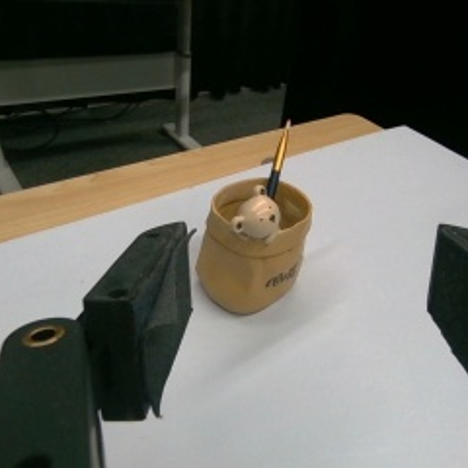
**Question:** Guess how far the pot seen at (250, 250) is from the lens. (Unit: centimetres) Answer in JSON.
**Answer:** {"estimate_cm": 28.8}

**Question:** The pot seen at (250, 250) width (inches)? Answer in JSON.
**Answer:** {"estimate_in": 3.0}

